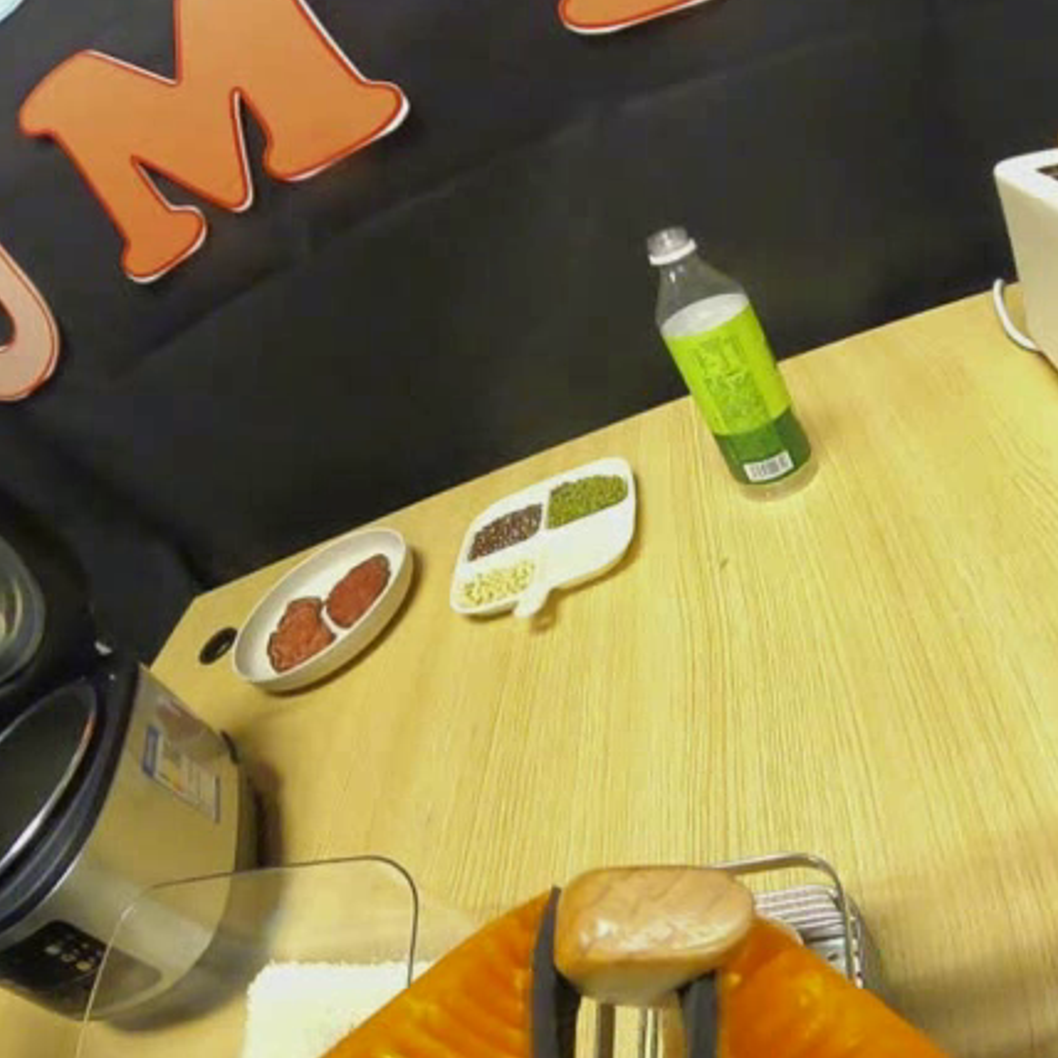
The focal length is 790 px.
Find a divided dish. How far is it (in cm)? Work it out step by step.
Location: (547, 540)
Opposite edges: (451, 597), (636, 487)
Size in the image = √((636 − 451)² + (597 − 487)²) = 215 px
Physical size ≈ 17.6 cm
Distance = focal length × physical size ÷ size in the image = 790 × 17.6 ÷ 215 = 64.7 cm
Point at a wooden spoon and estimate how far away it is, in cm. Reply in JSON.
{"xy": [651, 930], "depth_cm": 10.8}
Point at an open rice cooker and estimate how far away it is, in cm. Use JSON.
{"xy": [65, 831], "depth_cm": 30.6}
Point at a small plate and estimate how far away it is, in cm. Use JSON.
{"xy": [325, 609], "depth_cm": 71.4}
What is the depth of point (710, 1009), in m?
0.10
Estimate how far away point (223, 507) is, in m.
0.91
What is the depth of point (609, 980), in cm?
10.6
